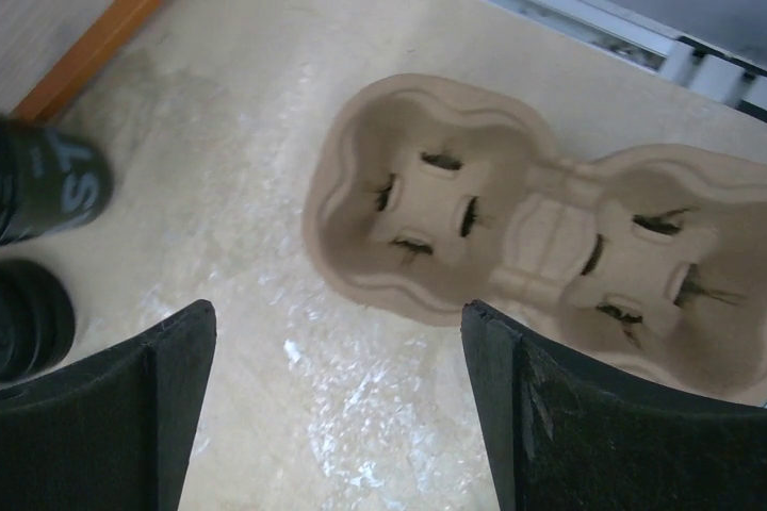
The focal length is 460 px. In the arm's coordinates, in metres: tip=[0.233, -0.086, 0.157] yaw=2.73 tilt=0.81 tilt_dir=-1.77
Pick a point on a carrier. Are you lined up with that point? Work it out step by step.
Carrier: at (543, 224)
Going straight down, the gripper lands at: (371, 281)
Offset right in the picture ≈ 0.075 m
Offset up in the picture ≈ 0.026 m
Picture right, in the arm's axes = (cos(yaw), sin(yaw)) = (cos(2.73), sin(2.73)) = (-0.916, 0.400)
Picture up, in the arm's axes = (-sin(yaw), cos(yaw)) = (-0.400, -0.916)
Move = offset right × picture right + offset up × picture up = 0.075 × (-0.916, 0.400) + 0.026 × (-0.400, -0.916) = (-0.079, 0.006) m
New position = tip + move = (0.233, -0.086) + (-0.079, 0.006) = (0.154, -0.080) m
Distance to move = √((-0.079)² + 0.006²) = 0.079 m
Lined up (within 0.02 m)? 0.079 ≥ 0.02, so no
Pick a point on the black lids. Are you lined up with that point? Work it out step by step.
Black lids: at (3, 317)
Going straight down, the gripper lands at: (371, 281)
Offset right in the picture ≈ -0.258 m
Offset up in the picture ≈ -0.038 m
Picture right, in the arm's axes = (cos(yaw), sin(yaw)) = (cos(2.73), sin(2.73)) = (-0.916, 0.400)
Picture up, in the arm's axes = (-sin(yaw), cos(yaw)) = (-0.400, -0.916)
Move = offset right × picture right + offset up × picture up = -0.258 × (-0.916, 0.400) + (-0.038) × (-0.400, -0.916) = (0.252, -0.068) m
New position = tip + move = (0.233, -0.086) + (0.252, -0.068) = (0.485, -0.154) m
Distance to move = √(0.252² + (-0.068)²) = 0.261 m
Lined up (within 0.02 m)? 0.261 ≥ 0.02, so no
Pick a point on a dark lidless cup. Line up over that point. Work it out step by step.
Dark lidless cup: at (32, 186)
Going straight down, the gripper lands at: (371, 281)
Offset right in the picture ≈ -0.180 m
Offset up in the picture ≈ 0.046 m
Picture right, in the arm's axes = (cos(yaw), sin(yaw)) = (cos(2.73), sin(2.73)) = (-0.916, 0.400)
Picture up, in the arm's axes = (-sin(yaw), cos(yaw)) = (-0.400, -0.916)
Move = offset right × picture right + offset up × picture up = -0.180 × (-0.916, 0.400) + 0.046 × (-0.400, -0.916) = (0.146, -0.114) m
New position = tip + move = (0.233, -0.086) + (0.146, -0.114) = (0.379, -0.200) m
Distance to move = √(0.146² + (-0.114)²) = 0.185 m
Lined up before moving (within 0.02 m)? 0.185 ≥ 0.02, so no
